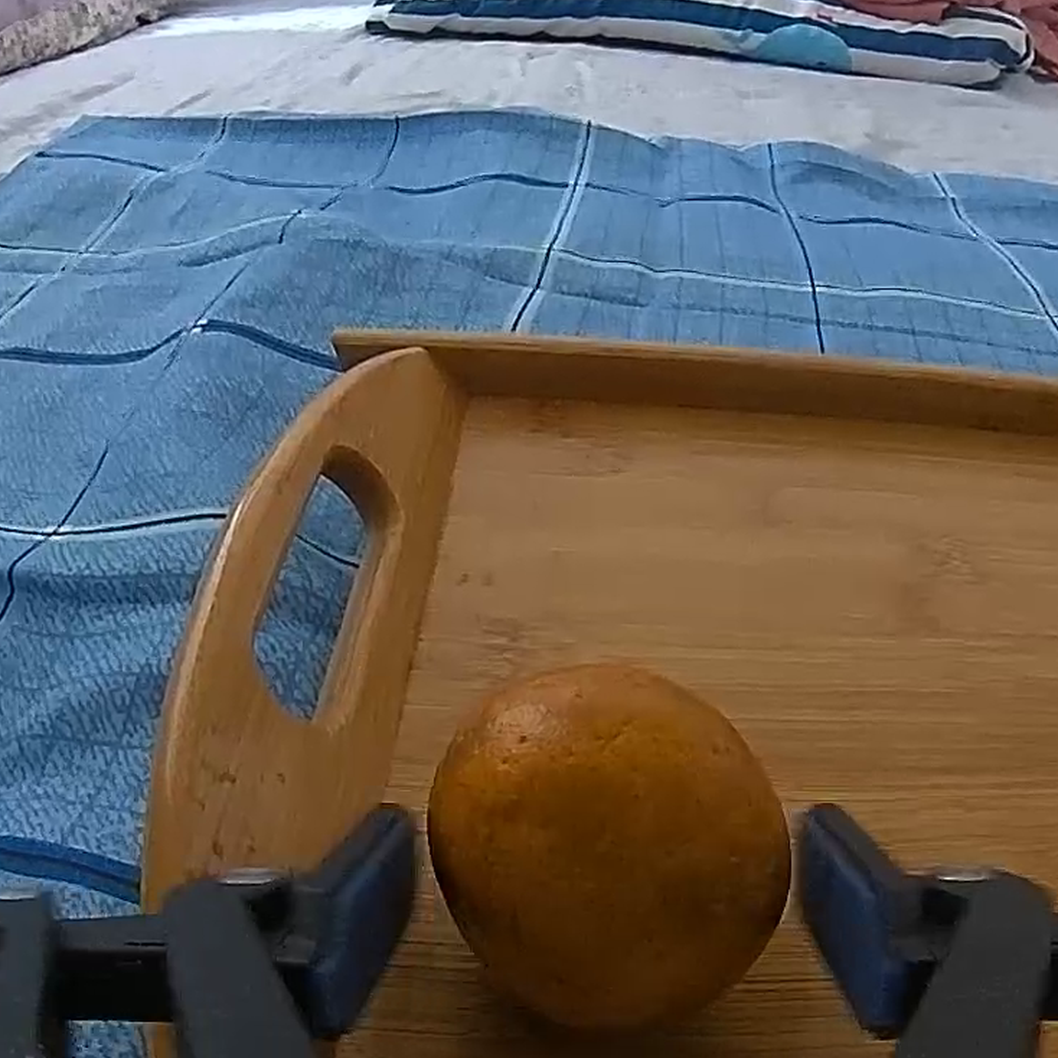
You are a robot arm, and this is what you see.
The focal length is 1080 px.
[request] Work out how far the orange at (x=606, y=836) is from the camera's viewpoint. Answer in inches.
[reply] 4.8
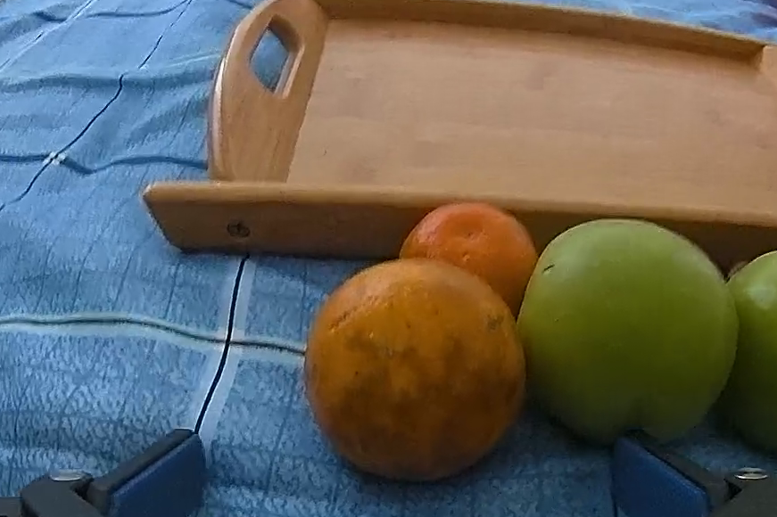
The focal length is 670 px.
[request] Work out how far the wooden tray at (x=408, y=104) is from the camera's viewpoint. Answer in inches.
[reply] 12.2
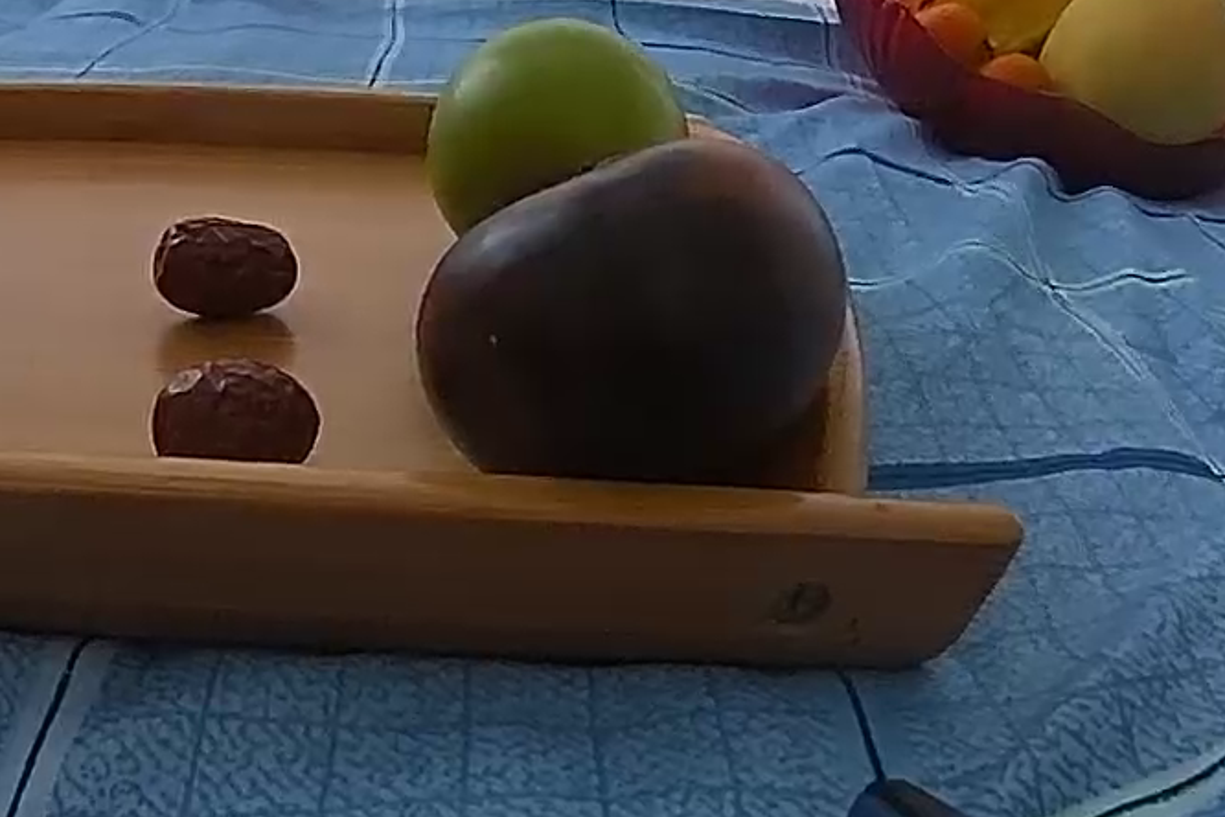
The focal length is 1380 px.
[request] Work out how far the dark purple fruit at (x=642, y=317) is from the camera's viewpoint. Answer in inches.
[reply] 7.2
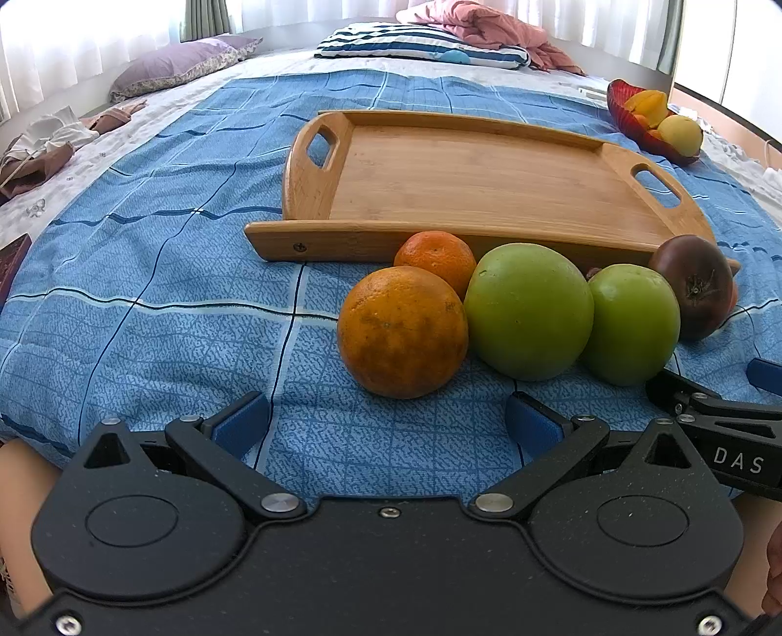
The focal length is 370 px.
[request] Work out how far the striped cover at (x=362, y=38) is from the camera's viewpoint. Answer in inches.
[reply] 38.2
